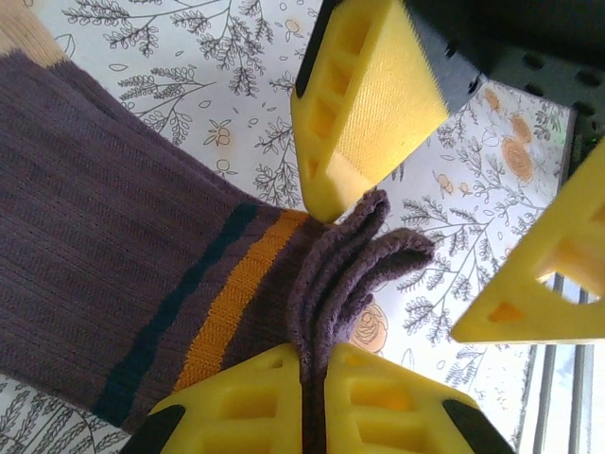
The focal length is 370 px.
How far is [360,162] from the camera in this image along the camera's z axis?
0.113 meters

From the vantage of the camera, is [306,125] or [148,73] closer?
[306,125]

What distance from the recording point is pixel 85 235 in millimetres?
124

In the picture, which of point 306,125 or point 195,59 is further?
point 195,59

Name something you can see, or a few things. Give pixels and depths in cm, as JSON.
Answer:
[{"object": "purple sock", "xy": [114, 246], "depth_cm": 12.7}]

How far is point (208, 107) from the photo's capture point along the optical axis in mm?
167

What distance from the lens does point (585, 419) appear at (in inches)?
9.06

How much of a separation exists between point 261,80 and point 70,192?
0.106 meters

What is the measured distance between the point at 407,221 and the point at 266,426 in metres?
0.166

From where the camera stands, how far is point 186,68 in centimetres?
16.8

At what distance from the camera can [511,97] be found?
33.2 cm

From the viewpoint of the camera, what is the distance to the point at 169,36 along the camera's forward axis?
0.554 ft

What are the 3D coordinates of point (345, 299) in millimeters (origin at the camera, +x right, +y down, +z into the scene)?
(10, 18, 93)

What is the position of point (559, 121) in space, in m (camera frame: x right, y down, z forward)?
(0.258, -0.108, 0.371)

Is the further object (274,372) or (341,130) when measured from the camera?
(341,130)

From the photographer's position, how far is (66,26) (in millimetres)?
146

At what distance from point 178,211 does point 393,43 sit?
96mm

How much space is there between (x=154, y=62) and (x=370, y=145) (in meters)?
0.109
